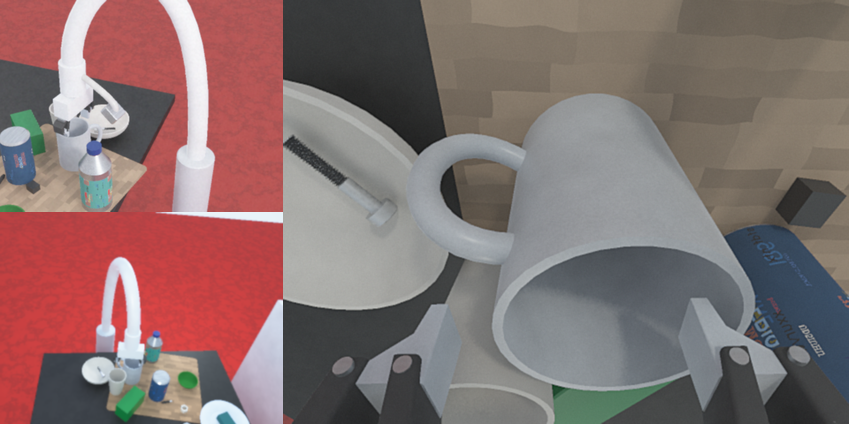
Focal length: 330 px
### Say the depth of the mug at 582,207.
1) 0.060 meters 2) 0.185 meters 3) 0.128 meters 4) 0.088 meters
4

### So how far is the mug at 582,207 from the surface at 789,79?
1) 0.229 meters 2) 0.046 meters 3) 0.134 meters 4) 0.078 meters
3

### What's the distance to the bowl at 336,226 from the camera position?
1) 0.364 meters 2) 0.194 meters 3) 1.287 meters 4) 0.684 meters
2

### What's the depth to the bolt at 344,184?
1) 0.165 meters 2) 0.100 meters
1

### The cup at 488,362 and the bolt at 344,184: distance?
1) 0.112 meters 2) 0.052 meters 3) 0.245 meters 4) 0.024 meters
1

### Which is at less depth: the cup at 488,362 or the surface at 789,79?
1) the surface at 789,79 2) the cup at 488,362
2

